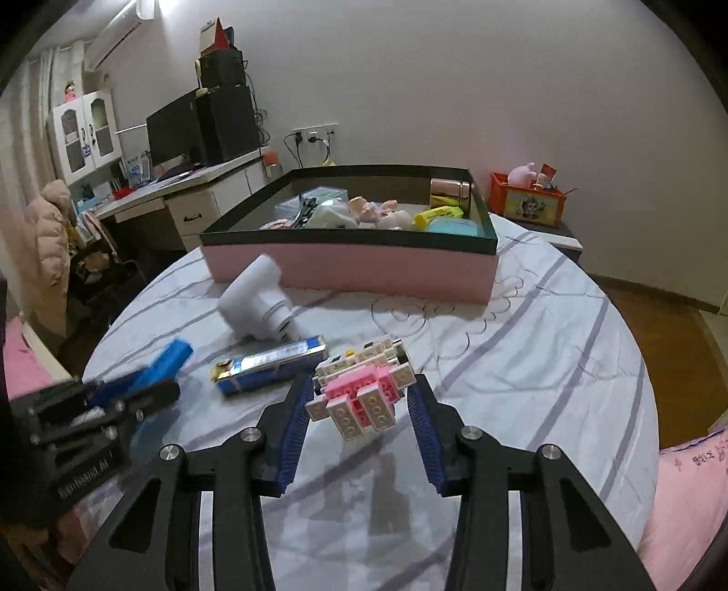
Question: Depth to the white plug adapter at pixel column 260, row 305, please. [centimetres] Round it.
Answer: roughly 18 centimetres

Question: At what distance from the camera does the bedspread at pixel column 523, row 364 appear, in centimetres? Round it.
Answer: roughly 16 centimetres

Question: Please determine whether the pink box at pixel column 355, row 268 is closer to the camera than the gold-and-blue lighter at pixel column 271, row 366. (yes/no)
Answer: no

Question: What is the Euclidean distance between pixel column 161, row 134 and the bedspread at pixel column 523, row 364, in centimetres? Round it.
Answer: roughly 190 centimetres

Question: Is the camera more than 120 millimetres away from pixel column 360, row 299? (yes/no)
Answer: yes

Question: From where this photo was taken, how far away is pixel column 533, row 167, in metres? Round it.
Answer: roughly 0.91 metres

